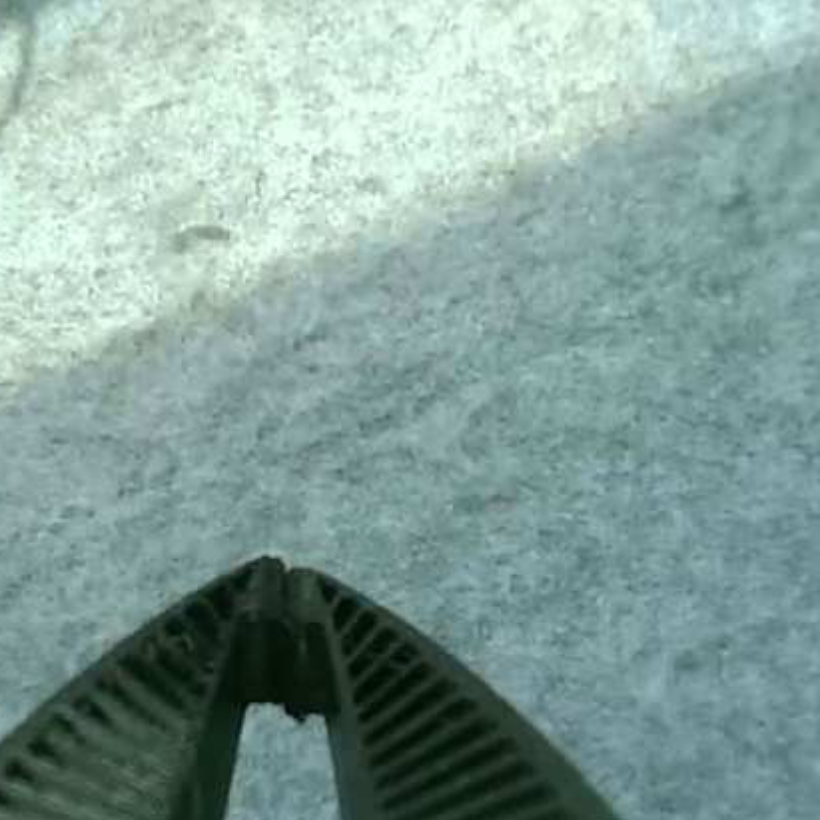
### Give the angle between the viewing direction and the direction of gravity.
roughly 17 degrees

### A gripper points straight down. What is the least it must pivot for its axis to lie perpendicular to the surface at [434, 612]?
roughly 0 degrees

